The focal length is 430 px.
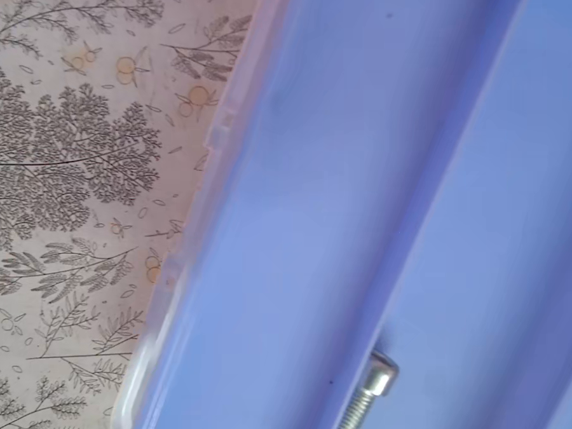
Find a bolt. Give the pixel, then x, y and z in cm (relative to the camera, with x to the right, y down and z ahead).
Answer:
(352, 426), at (2.2, 7.0, 15.0)

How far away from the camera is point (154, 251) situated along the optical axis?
0.261m

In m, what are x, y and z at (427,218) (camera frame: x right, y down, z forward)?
(0.043, 0.002, 0.141)

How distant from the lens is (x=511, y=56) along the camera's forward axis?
154 mm

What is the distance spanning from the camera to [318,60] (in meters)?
0.151

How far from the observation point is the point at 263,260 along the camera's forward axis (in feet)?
0.503

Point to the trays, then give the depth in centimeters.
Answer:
(490,177), 15.6 centimeters

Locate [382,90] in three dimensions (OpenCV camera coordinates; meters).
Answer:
(0.031, -0.038, 0.153)

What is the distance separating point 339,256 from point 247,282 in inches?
1.33

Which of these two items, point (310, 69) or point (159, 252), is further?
point (159, 252)

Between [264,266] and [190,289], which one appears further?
[264,266]

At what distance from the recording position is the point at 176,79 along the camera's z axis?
0.841 feet

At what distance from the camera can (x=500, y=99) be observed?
0.155m

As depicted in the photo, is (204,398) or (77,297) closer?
(204,398)

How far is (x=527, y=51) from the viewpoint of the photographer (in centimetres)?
15.4

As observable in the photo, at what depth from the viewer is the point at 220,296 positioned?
0.153m

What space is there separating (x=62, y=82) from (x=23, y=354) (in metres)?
0.168

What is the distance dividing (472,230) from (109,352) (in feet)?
0.729

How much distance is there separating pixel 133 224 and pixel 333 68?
0.164 meters
